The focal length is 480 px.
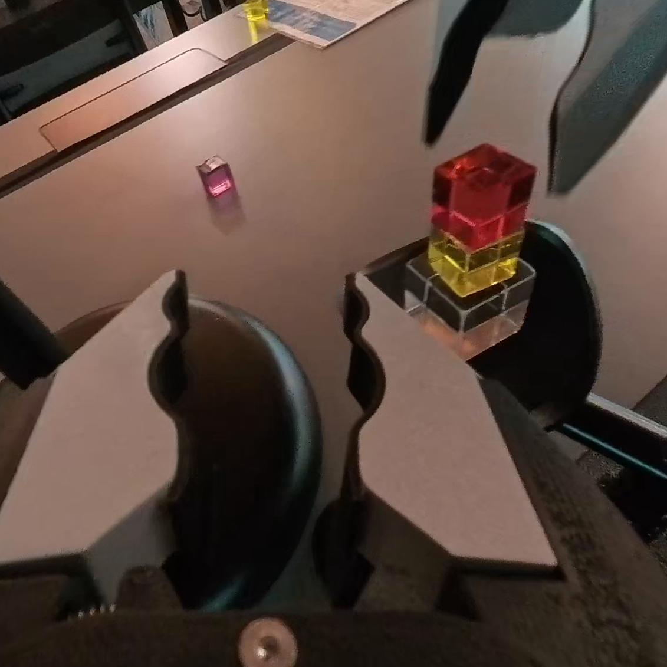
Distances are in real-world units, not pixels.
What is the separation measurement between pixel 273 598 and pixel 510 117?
453 millimetres

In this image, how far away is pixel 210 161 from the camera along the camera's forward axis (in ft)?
1.476

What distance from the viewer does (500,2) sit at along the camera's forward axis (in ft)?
0.548

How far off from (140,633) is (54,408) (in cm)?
4.6

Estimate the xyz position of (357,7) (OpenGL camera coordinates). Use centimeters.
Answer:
(2.6, 45.6, -66.2)

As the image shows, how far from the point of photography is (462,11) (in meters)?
0.164

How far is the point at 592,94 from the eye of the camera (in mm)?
134

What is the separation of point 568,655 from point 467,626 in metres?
0.012

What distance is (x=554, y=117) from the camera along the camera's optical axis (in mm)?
146

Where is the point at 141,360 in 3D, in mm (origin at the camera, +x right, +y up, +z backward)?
(-40, -5, -93)

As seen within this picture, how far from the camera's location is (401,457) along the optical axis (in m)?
0.080

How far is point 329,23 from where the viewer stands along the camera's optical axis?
0.645 metres

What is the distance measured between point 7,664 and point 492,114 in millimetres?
529

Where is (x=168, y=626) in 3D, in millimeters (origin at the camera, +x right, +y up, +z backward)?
(-19, -32, -51)

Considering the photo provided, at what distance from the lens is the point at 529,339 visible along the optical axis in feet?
0.759

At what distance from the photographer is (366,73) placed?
1.826 feet
